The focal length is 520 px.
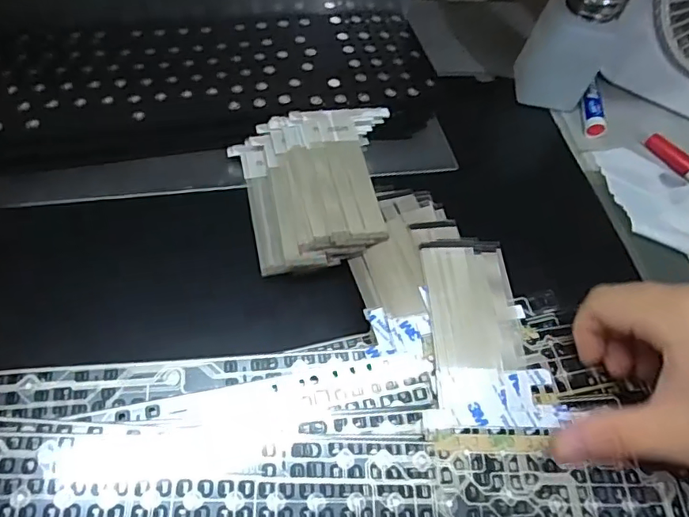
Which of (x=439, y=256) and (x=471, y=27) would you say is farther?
(x=471, y=27)

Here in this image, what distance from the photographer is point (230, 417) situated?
0.844 ft

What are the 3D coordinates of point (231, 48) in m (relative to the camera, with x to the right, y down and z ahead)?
(-0.094, -0.173, 0.429)

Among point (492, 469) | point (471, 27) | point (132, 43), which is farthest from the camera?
point (471, 27)

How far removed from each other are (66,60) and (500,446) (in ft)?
1.332

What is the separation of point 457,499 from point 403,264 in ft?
0.439

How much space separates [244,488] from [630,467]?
0.641ft

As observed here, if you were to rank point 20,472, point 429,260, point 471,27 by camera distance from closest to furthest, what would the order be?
point 20,472
point 429,260
point 471,27

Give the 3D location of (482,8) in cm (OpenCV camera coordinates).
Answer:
(14.4, -26.4, 56.8)

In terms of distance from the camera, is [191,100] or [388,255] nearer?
[388,255]

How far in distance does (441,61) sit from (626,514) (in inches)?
15.79

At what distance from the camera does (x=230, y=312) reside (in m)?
0.324

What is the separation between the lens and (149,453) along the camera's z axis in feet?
0.792

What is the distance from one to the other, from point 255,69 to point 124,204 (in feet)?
0.501

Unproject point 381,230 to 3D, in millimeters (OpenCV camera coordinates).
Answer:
(24, -18, 347)

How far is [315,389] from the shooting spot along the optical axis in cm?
27.3

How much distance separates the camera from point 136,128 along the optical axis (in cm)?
37.4

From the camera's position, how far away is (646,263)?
40.4cm

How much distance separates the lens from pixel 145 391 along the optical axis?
0.267 meters

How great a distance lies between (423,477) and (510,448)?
48 mm

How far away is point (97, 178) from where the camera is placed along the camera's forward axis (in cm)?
36.3

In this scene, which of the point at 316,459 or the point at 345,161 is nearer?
the point at 316,459

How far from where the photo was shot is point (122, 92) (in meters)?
0.385
